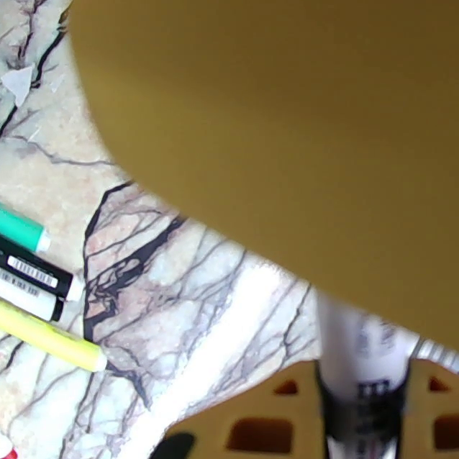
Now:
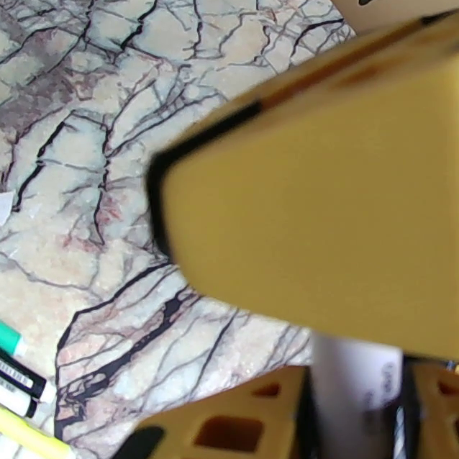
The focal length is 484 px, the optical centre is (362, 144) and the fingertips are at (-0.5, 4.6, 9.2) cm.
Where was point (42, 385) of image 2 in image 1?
[69, 281]
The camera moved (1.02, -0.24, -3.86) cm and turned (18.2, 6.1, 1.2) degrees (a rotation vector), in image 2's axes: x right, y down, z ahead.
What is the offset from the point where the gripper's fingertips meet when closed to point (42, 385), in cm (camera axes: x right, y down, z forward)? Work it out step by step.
Same point in image 1: (69, 281)
Lens distortion: too large to triangulate
Depth by eye ≈ 19.4 cm
Right of the camera ≈ -17.9 cm
Down from the camera ≈ 13.5 cm
Offset = (right, down, depth) − fingertips = (-17.9, 13.5, 19.4) − (-0.5, 4.6, 9.2) = (-17.4, 8.9, 10.2) cm
Between the fingers? no
